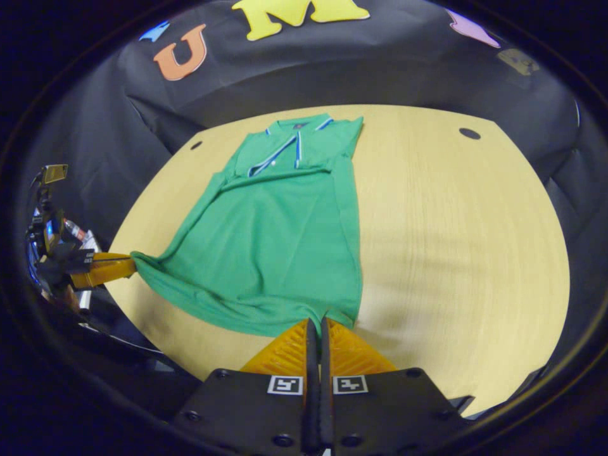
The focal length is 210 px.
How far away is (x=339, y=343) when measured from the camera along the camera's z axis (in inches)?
3.93

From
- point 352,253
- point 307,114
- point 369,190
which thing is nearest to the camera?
point 352,253

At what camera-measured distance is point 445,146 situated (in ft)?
0.96

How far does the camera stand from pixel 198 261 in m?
0.29

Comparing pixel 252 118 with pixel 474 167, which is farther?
pixel 252 118

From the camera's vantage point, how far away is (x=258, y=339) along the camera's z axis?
0.20 m

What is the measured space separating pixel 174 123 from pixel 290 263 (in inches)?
37.71

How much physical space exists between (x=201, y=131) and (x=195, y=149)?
219mm

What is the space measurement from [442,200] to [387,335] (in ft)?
0.70

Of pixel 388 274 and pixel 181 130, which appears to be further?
pixel 181 130

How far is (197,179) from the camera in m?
0.46

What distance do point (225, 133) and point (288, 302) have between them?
2.166ft

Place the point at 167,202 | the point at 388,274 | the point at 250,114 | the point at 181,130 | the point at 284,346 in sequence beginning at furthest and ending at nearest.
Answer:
the point at 181,130 > the point at 250,114 > the point at 167,202 > the point at 388,274 > the point at 284,346

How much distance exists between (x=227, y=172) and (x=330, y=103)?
0.40m

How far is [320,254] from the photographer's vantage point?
0.24 meters

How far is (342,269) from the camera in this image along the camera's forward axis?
223mm

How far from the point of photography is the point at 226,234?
308 mm

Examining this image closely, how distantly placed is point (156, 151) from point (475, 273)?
101.5 cm

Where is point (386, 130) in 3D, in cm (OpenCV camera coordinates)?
(17.3, -24.3, 36.8)

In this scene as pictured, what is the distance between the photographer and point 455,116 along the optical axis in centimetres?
35.3

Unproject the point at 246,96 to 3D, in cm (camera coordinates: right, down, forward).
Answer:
(-20.7, -50.9, 53.7)

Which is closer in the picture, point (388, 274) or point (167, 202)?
point (388, 274)

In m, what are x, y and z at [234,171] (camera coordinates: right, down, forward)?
(-0.146, -0.132, 0.393)
